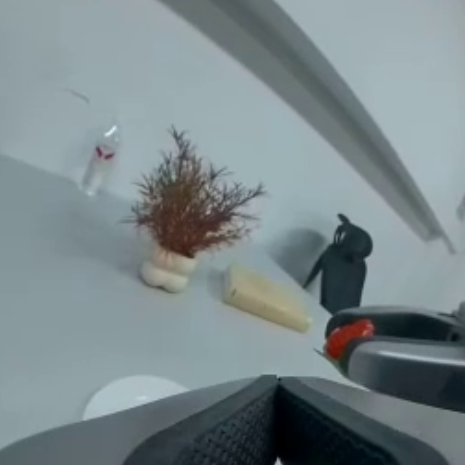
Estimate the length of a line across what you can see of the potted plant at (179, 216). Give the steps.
True size: about 18.9 cm
Edge pixels: (138, 191), (226, 246)
Size in the image = sqrt((226 - 138)^2 + (246 - 191)^2) = 104 px
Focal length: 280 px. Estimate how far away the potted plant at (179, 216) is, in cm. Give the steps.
Depth = focal length * true size / size in the image = 280 * 18.9 / 104 = 50.9 cm
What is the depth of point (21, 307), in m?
0.27
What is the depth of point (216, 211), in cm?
48.0
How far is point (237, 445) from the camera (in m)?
0.08
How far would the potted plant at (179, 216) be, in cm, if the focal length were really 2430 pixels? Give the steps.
Depth = focal length * true size / size in the image = 2430 * 18.9 / 104 = 441.6 cm
